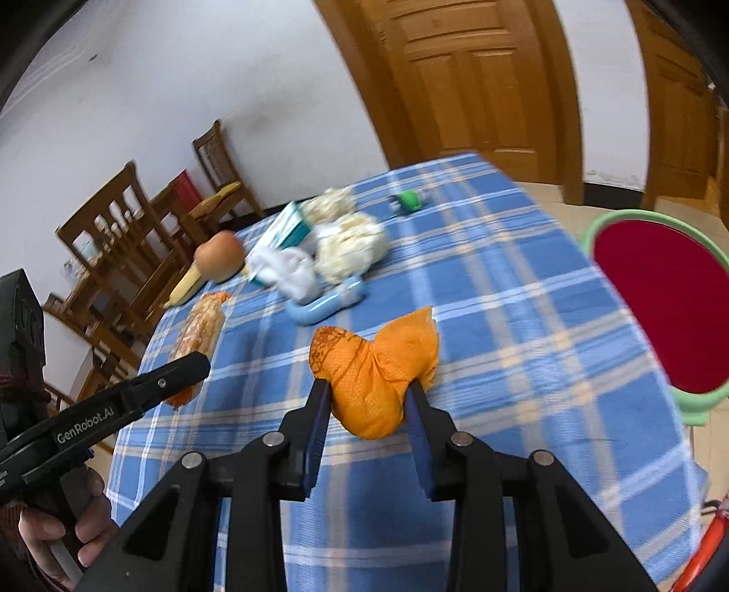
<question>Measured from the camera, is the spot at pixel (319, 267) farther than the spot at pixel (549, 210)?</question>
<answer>No</answer>
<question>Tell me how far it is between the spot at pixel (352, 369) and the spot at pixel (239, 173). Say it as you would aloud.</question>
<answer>Two hundred eight centimetres</answer>
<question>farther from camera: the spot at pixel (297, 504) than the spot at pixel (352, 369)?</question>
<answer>Yes</answer>
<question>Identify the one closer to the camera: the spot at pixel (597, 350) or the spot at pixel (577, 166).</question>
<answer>The spot at pixel (597, 350)</answer>
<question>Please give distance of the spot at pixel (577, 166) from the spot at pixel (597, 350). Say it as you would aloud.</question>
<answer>One hundred twenty-five centimetres</answer>
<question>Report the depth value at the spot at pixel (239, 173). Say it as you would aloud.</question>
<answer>One hundred sixty-seven centimetres</answer>
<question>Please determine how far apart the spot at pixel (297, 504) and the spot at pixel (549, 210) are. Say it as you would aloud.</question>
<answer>One hundred thirty-nine centimetres</answer>
